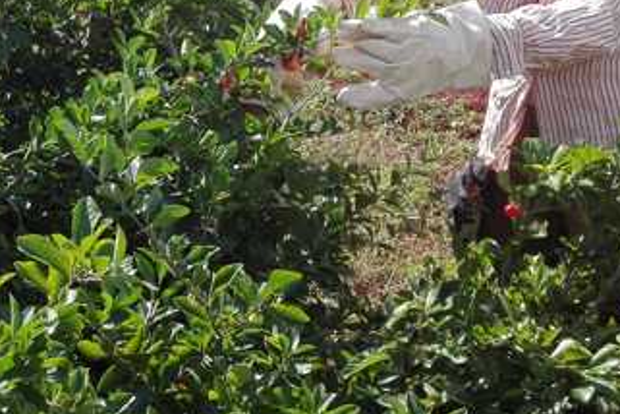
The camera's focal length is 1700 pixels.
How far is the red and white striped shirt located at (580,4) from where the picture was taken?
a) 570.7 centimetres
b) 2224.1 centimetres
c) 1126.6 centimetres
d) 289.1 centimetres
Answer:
d
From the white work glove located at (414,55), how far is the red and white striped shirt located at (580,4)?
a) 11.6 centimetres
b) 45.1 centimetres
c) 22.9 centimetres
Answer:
b
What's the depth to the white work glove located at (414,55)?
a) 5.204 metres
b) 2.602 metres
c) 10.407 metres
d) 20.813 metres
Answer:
b
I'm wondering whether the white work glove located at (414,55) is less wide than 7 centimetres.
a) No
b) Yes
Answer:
a
